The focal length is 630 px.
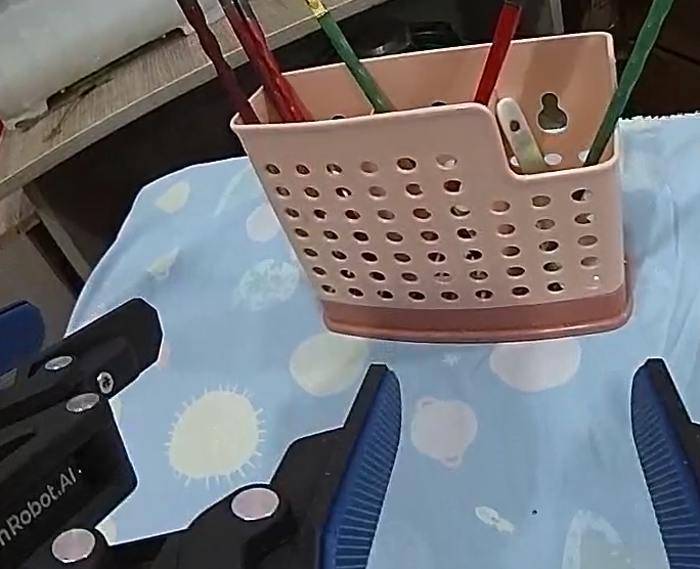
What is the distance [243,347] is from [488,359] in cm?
16.0

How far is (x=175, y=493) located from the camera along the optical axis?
1.133ft

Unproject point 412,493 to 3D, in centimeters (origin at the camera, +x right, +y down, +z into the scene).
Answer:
(2.7, 10.2, 29.9)

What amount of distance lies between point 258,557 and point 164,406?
33.6 cm

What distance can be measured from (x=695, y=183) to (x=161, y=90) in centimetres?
52.7

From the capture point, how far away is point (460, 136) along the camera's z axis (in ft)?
0.859

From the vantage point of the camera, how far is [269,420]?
1.184 ft

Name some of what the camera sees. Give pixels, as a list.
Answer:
- white spoon (520, 135)

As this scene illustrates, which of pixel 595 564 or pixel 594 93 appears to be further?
pixel 594 93

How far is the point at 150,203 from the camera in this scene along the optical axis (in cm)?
56.0

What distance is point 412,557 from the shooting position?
276 mm

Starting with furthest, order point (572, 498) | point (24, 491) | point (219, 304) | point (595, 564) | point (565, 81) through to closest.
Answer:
point (219, 304), point (565, 81), point (572, 498), point (595, 564), point (24, 491)

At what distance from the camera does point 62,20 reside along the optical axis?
0.644 metres

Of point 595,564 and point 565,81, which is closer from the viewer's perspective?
point 595,564

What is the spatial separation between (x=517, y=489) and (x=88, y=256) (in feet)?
2.153

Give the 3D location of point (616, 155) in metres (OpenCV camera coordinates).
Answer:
(0.116, -0.057, 0.258)

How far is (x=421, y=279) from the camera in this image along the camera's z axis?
13.12 inches

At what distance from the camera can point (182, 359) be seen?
0.418 metres
